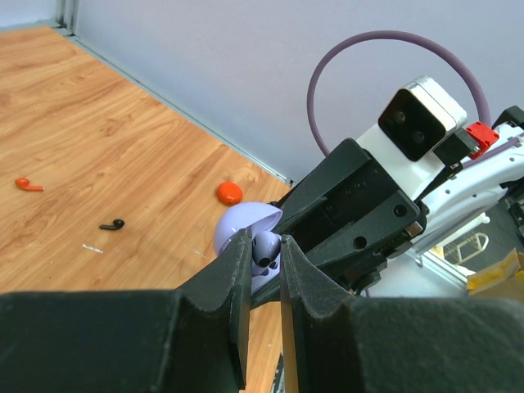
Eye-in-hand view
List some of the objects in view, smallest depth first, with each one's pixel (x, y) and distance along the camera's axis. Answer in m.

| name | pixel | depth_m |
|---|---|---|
| orange earbud | [23, 183] | 0.419 |
| black earbud | [118, 223] | 0.450 |
| cardboard box | [504, 279] | 0.731 |

